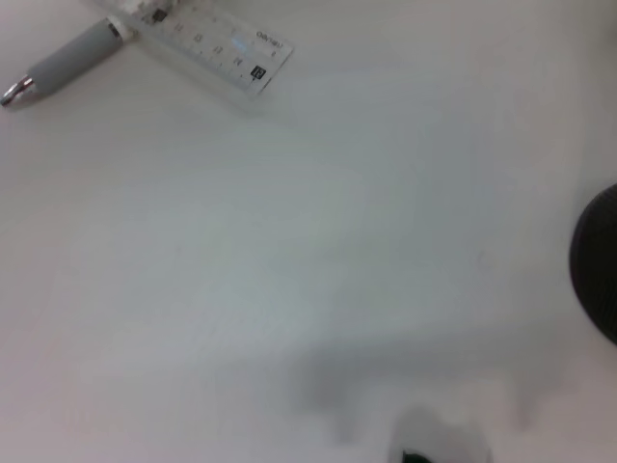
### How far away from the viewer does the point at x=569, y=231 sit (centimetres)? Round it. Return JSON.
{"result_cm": 25}

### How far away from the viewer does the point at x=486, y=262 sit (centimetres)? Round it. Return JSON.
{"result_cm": 24}

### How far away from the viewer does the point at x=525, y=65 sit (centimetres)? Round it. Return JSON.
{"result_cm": 27}

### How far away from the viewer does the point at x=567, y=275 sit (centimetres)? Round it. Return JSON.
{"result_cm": 24}

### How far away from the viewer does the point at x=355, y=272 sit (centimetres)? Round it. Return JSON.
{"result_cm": 24}

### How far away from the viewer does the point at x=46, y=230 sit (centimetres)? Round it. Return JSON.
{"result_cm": 24}

